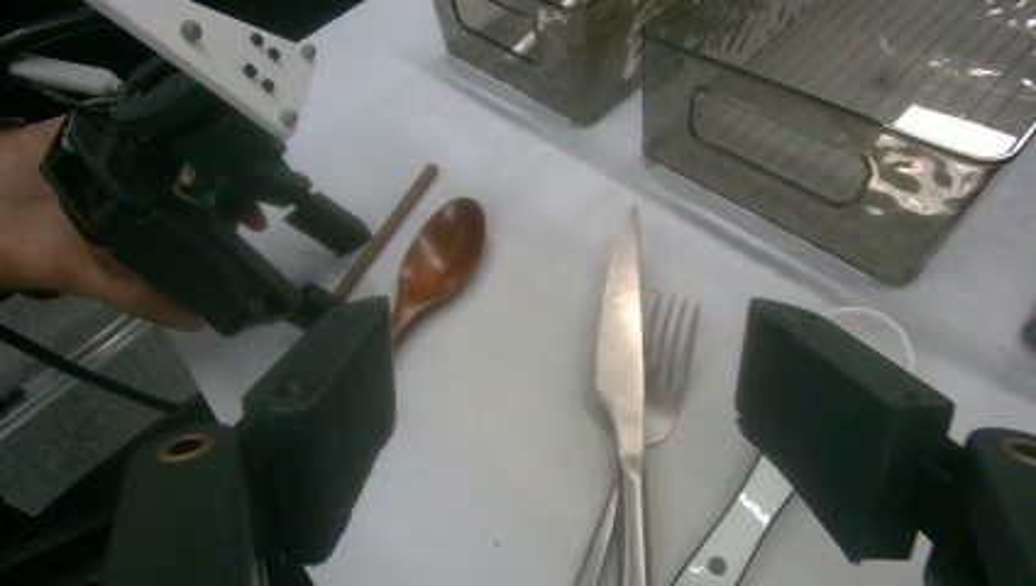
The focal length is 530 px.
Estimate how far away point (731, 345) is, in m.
0.24
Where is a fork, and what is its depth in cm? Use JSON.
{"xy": [668, 338], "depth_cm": 24.4}
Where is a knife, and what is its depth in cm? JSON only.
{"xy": [619, 338], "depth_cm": 23.0}
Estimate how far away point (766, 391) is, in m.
0.09
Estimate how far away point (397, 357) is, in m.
0.27
